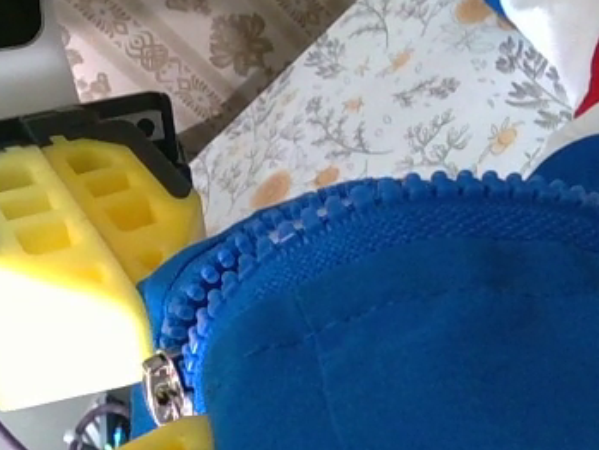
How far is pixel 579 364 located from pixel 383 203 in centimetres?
2.9

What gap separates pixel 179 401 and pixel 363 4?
537 millimetres

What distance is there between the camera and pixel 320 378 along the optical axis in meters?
0.072

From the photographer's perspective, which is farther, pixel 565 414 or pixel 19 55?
pixel 19 55

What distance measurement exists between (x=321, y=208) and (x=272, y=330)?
0.061ft

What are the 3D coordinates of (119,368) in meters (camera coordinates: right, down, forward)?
(-0.032, 0.026, 0.117)

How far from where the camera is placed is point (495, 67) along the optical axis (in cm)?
43.1

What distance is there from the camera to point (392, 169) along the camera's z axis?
0.443m

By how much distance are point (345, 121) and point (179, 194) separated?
37.5 centimetres

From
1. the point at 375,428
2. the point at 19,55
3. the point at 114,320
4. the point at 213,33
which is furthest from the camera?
the point at 213,33

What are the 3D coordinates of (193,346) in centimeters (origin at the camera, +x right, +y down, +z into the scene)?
(-1.6, 1.8, 9.9)

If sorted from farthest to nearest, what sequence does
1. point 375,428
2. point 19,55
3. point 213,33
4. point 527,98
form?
point 213,33, point 527,98, point 19,55, point 375,428

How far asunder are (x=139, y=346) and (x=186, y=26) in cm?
59.1

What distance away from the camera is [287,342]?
0.077 metres

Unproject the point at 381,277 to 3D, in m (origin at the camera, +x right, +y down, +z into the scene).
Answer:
(0.009, 0.006, 0.081)

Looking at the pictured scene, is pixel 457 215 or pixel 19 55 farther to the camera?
pixel 19 55

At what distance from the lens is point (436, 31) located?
0.493 m

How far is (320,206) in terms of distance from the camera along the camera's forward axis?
0.296 ft

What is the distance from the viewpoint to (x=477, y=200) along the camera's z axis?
8.8 cm

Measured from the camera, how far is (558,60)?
1.205ft

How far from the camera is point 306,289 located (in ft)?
0.271

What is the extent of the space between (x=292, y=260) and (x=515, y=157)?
31.8 cm

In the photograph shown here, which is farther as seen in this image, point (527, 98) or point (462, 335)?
point (527, 98)
